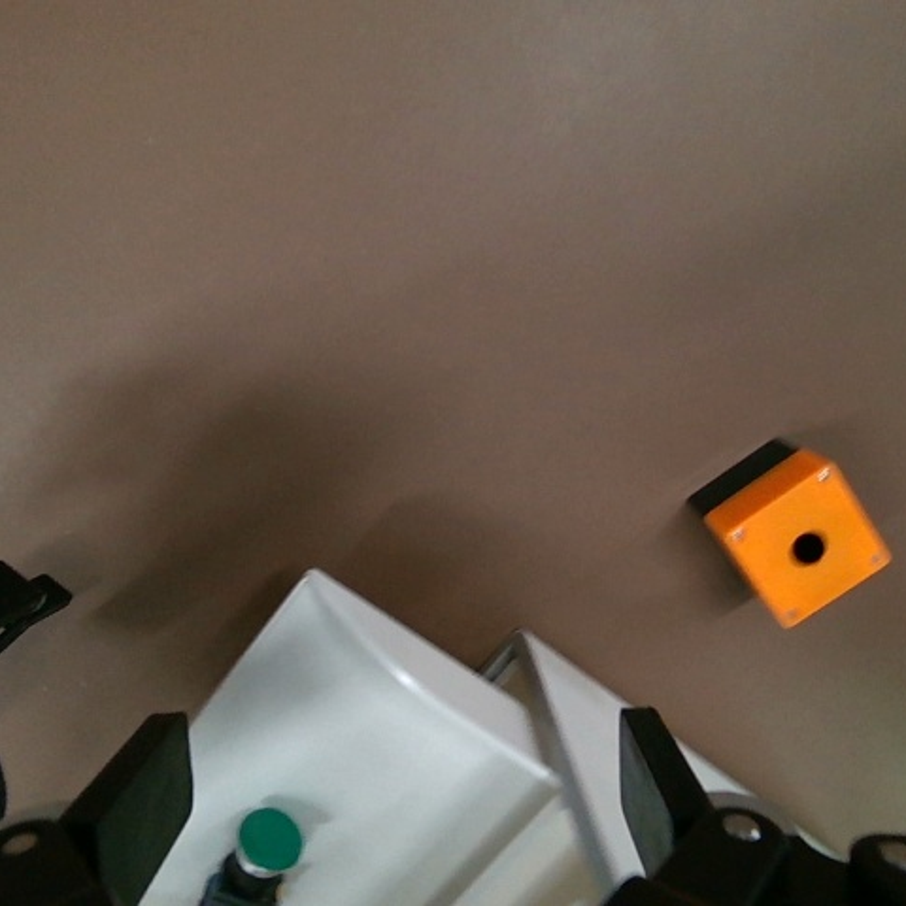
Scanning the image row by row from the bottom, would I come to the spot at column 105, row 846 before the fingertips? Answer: yes
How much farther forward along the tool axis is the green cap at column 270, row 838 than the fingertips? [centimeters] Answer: 22.6 cm
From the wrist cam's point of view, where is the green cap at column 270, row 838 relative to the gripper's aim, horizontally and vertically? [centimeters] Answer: 9.0 cm to the left, 18.3 cm down
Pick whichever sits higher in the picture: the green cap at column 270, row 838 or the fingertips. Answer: the fingertips
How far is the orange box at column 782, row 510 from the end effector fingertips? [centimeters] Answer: 32.1 cm
